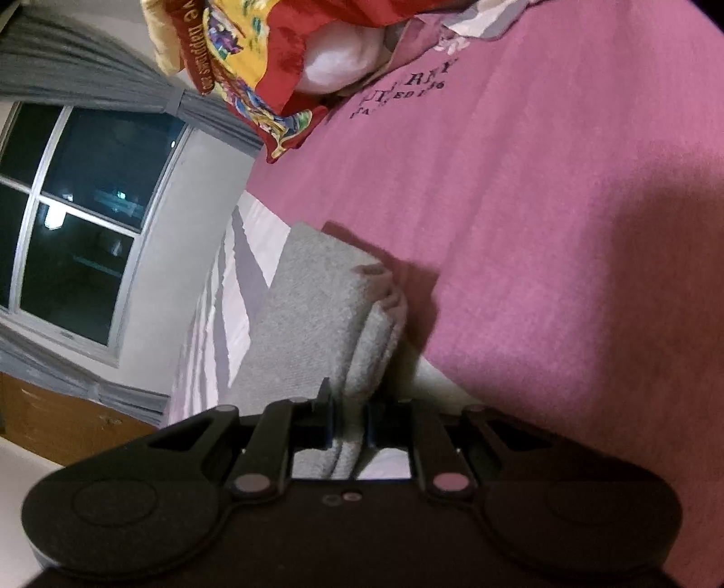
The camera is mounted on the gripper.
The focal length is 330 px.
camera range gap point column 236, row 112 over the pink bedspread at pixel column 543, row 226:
0.570m
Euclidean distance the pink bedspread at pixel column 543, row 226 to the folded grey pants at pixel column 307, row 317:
0.111m
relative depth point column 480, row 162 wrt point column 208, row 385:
-0.319m
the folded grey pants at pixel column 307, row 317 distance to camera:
0.161m
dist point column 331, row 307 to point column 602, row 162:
0.122m
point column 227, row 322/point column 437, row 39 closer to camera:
point column 437, row 39
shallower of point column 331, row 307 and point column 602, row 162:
point column 602, row 162
